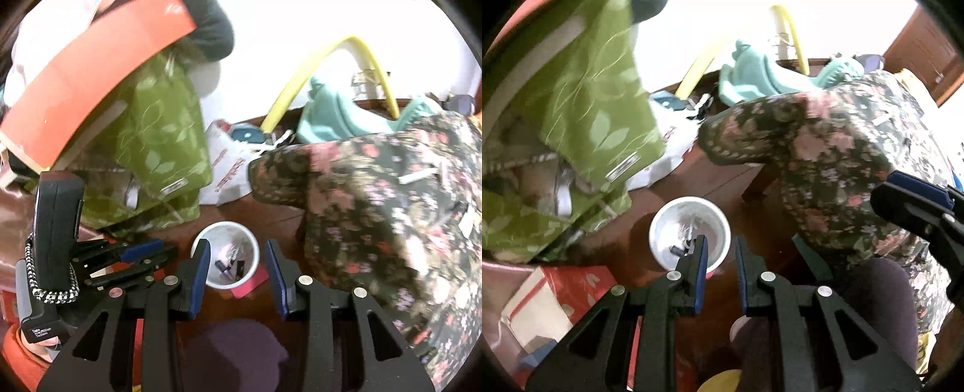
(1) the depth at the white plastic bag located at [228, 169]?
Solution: Roughly 63.9 cm.
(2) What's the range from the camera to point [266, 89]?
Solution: The camera is 69.9 cm from point [266, 89].
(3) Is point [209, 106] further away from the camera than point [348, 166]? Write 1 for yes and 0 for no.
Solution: 1
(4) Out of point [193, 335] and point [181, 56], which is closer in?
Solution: It looks like point [181, 56] is nearer.
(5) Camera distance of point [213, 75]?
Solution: 60.0 cm from the camera.
